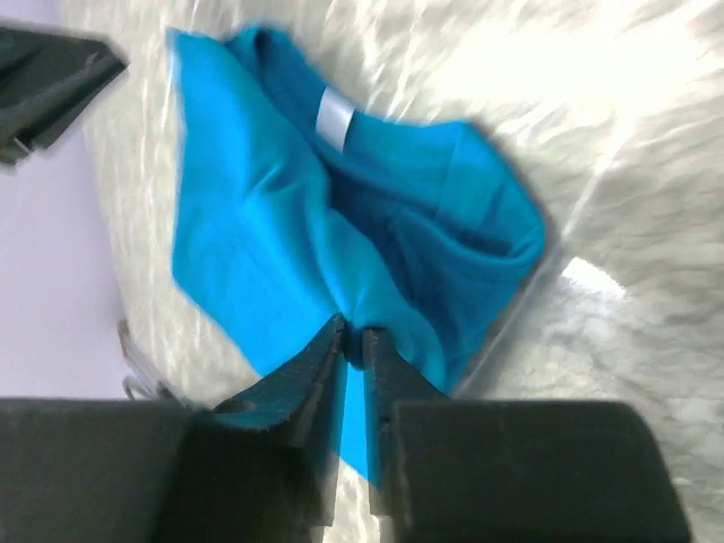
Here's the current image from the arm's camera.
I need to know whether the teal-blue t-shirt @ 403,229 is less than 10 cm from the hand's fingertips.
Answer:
Yep.
